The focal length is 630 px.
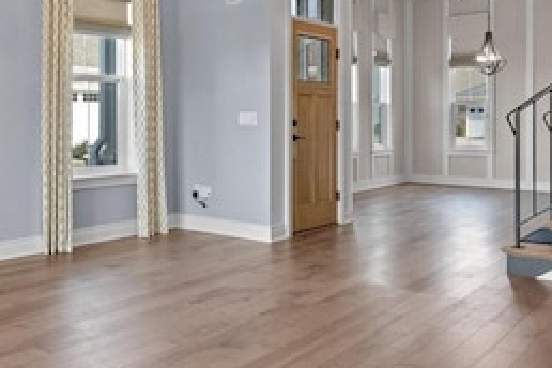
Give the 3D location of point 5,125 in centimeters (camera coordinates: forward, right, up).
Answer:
(478, -219, 47)

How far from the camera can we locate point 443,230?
6946mm

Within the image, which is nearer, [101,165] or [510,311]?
[510,311]

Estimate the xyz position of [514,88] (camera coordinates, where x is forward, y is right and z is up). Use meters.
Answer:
(10.86, 3.76, 1.60)

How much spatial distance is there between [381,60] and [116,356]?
8883mm

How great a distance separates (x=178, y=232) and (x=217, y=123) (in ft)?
3.80

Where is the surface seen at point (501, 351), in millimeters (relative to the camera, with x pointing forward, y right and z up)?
(3410, 1062, -797)

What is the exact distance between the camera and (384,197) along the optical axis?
31.7 ft

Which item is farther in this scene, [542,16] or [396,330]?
[542,16]

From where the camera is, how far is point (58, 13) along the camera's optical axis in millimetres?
4979

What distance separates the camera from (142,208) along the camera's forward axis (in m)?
5.96

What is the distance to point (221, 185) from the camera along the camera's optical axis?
622 centimetres

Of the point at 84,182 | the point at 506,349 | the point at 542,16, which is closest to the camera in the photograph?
the point at 506,349

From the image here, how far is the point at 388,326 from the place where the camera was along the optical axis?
3725 mm

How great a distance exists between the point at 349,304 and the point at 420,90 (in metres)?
8.23

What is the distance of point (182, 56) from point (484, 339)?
4.01 m

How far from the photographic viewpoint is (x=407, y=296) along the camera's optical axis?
4.35 m

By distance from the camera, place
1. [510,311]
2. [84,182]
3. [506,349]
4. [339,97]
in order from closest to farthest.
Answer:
[506,349] < [510,311] < [84,182] < [339,97]

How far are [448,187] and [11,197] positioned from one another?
26.2 feet

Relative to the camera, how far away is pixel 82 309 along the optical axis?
12.2ft

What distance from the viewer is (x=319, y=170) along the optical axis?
6.73 m

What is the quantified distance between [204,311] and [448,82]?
870 cm
